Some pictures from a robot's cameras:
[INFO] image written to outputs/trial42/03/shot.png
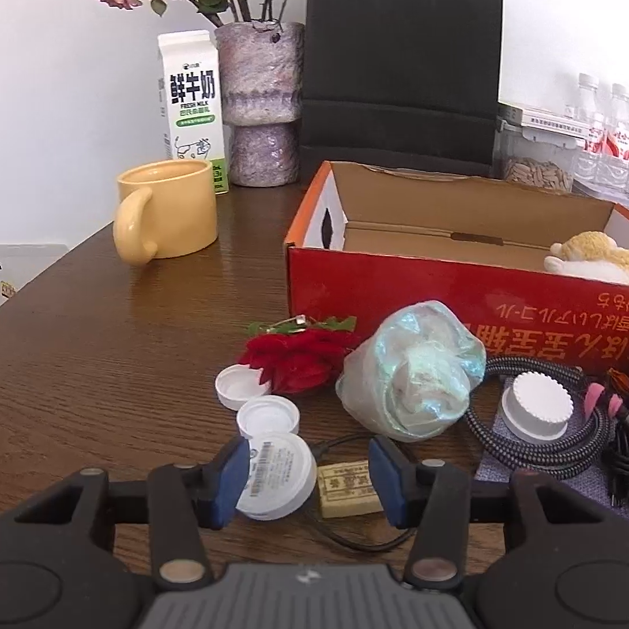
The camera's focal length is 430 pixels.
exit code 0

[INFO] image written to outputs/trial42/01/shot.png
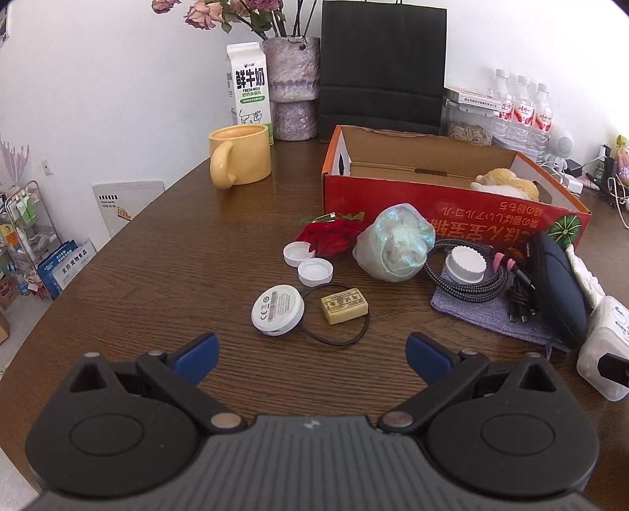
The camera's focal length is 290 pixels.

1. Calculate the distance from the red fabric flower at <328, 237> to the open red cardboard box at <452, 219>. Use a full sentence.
The distance separating the red fabric flower at <328, 237> and the open red cardboard box at <452, 219> is roughly 13.0 centimeters.
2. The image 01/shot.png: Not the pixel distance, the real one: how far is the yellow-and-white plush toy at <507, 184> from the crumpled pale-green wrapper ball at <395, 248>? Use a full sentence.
The Euclidean distance from the yellow-and-white plush toy at <507, 184> to the crumpled pale-green wrapper ball at <395, 248> measures 24.0 centimeters.
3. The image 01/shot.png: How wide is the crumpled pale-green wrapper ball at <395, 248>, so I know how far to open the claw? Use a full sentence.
A grasp on the crumpled pale-green wrapper ball at <395, 248> requires a jaw opening of about 6.6 centimeters.
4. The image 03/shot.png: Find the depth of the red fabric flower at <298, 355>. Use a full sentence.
The distance between the lens and the red fabric flower at <298, 355> is 20.7 centimeters.
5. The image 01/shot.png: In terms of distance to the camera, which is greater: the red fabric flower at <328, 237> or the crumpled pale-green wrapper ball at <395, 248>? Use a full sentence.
As for the red fabric flower at <328, 237> and the crumpled pale-green wrapper ball at <395, 248>, the farther away is the red fabric flower.
